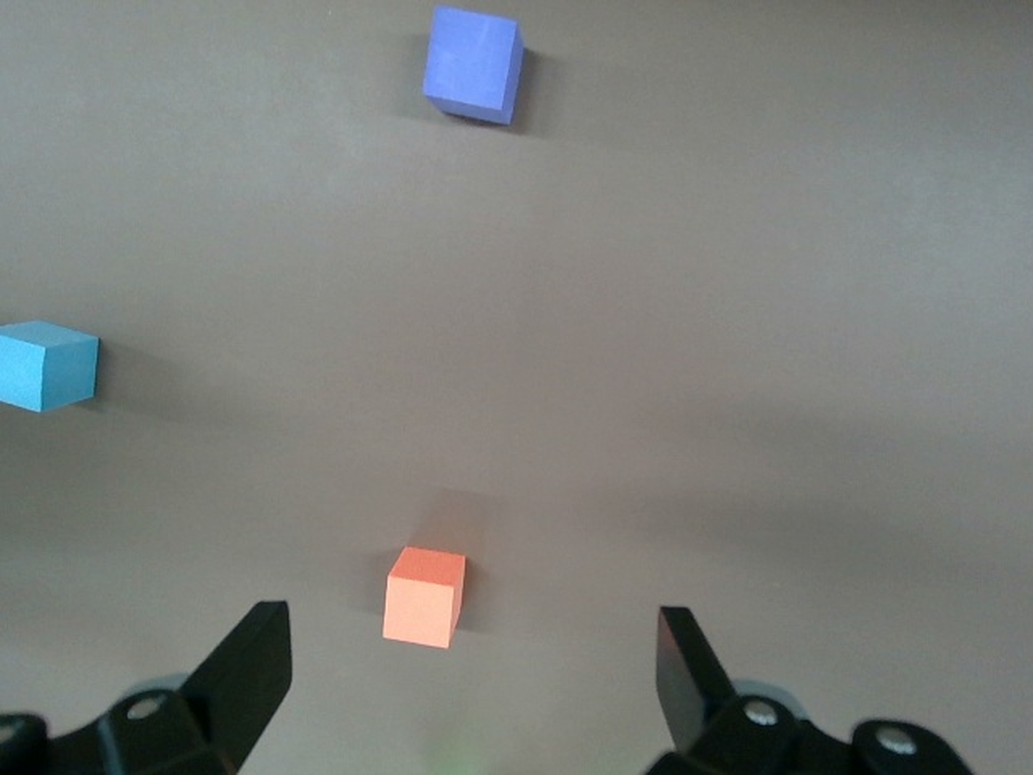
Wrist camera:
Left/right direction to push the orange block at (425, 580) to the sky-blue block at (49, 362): left.
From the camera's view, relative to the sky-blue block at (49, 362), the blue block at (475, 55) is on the right.
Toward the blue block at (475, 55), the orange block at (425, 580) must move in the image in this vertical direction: up.
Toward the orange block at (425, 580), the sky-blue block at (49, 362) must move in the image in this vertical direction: down.
